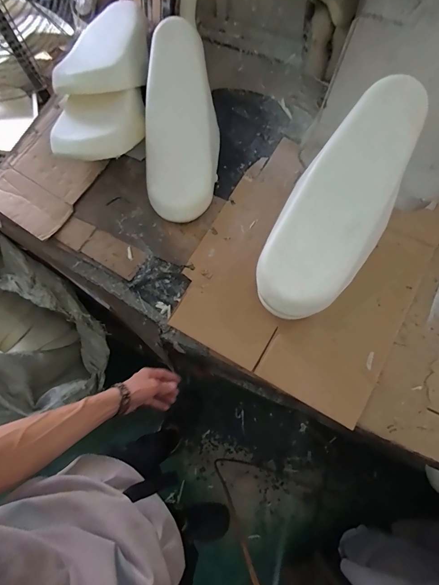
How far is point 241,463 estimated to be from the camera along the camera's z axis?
1.313 m

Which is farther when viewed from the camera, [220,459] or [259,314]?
[220,459]

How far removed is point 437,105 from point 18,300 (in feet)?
4.545

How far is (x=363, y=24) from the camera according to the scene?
738mm

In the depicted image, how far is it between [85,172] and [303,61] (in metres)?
0.709

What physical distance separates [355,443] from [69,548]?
1.225 m

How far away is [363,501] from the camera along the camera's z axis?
1.189 meters

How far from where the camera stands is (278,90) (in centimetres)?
96.0

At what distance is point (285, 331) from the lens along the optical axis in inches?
28.94

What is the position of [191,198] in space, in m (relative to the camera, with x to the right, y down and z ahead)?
(-0.071, -0.242, 0.843)

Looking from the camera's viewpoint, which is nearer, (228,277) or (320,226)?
(320,226)

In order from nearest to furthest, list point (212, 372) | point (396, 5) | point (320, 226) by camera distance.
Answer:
point (320, 226), point (396, 5), point (212, 372)

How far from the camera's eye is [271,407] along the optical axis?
139.0cm

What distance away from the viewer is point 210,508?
49.44 inches

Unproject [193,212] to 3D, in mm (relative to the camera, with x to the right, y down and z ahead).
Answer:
(-67, -207, 845)

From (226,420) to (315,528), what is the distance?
1.724 ft

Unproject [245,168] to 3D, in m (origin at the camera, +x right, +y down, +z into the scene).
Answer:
(0.072, -0.338, 0.889)

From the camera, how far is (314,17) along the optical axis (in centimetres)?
88.4

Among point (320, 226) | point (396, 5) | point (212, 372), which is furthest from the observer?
point (212, 372)

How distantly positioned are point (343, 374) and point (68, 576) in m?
0.577

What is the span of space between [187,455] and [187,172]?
1.105 m

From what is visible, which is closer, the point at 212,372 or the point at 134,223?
the point at 134,223

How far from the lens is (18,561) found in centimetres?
26.0
